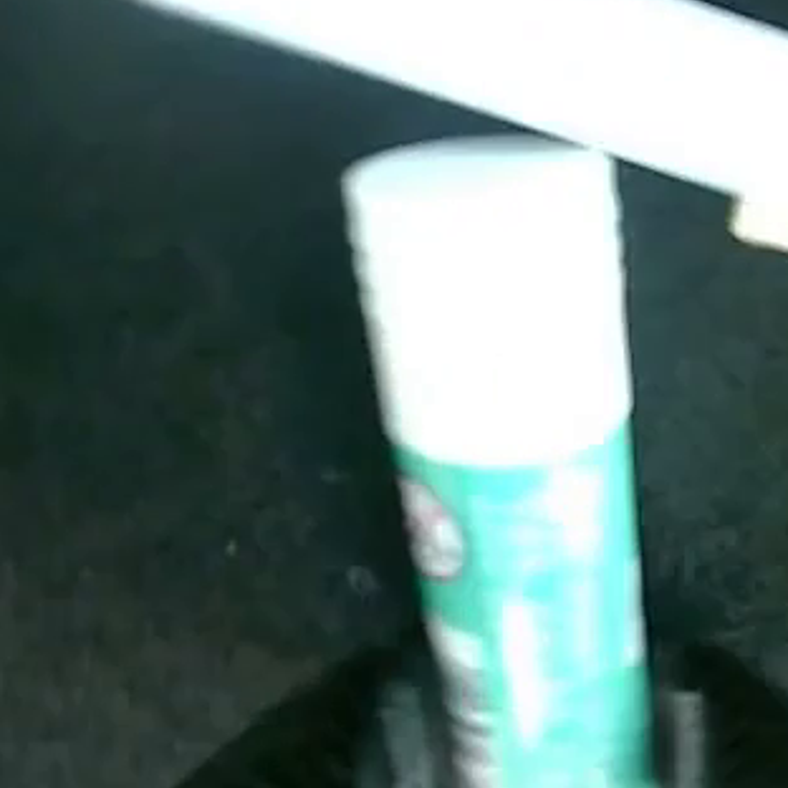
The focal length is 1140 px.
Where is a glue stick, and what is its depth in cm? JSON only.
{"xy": [486, 238], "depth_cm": 10.3}
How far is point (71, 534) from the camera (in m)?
0.140
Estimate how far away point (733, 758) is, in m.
0.108
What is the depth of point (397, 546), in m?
0.137
